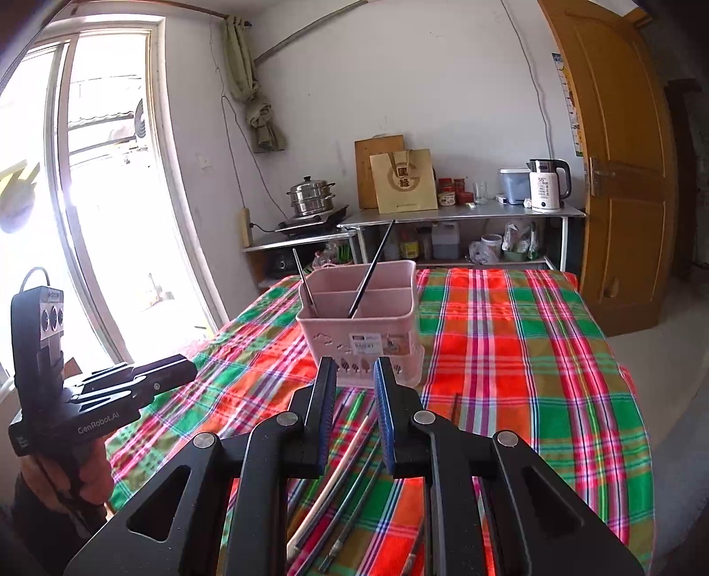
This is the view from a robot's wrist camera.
**Question:** How far apart are the spot at pixel (x=441, y=164) and the spot at pixel (x=375, y=140) in real space, point to point? Measure in mm. Just the number.
**Answer:** 417

**Question:** Estimate depth: the spot at pixel (x=521, y=370). Measure in mm. Just the number.
**Answer:** 304

**Question:** Which is farther away in this picture, the spot at pixel (x=290, y=228) or the spot at pixel (x=286, y=449)?
**Answer:** spot at pixel (x=290, y=228)

**Question:** Looking at this photo, what's the depth of the spot at pixel (x=218, y=83)? Measure in mm. Just the number.
**Answer:** 1145

**Question:** need distance the spot at pixel (x=498, y=367) to the spot at pixel (x=521, y=370)
Measure in mm. Just the number.
**Answer:** 34

